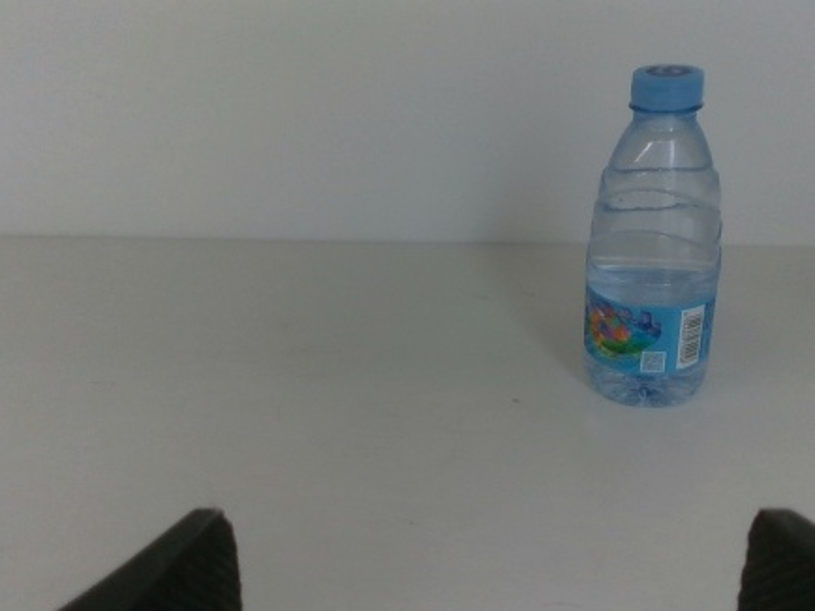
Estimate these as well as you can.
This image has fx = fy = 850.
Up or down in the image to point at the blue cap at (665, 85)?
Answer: Up.
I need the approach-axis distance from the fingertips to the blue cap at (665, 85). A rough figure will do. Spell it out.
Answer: Twenty-nine centimetres.
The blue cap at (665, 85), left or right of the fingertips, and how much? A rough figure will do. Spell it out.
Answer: Right: nine centimetres.
